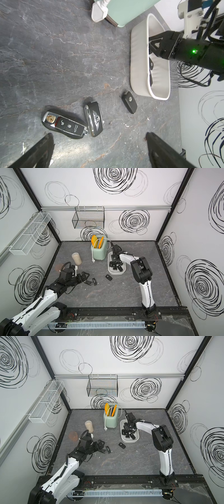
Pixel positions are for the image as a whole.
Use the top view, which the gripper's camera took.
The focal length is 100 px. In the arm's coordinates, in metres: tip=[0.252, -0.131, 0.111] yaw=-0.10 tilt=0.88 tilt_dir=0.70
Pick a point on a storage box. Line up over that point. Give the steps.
Storage box: pixel (138, 60)
Going straight down, the gripper lands at: (65, 119)
Offset right in the image ~ 0.199 m
Offset up in the image ~ 0.127 m
Image right, in the arm's axes = (cos(yaw), sin(yaw)) = (cos(-0.10), sin(-0.10)) = (0.995, -0.100)
Image up, in the arm's axes = (-sin(yaw), cos(yaw)) = (0.100, 0.995)
Move = offset right * image right + offset up * image up = 0.199 * (0.995, -0.100) + 0.127 * (0.100, 0.995) = (0.211, 0.106) m
Goal = tip + move = (0.252, -0.131) + (0.211, 0.106) = (0.463, -0.025) m
Distance to move = sqrt(0.211**2 + 0.106**2) = 0.236 m
Already lined up (within 0.02 m)? 0.236 >= 0.02, so no
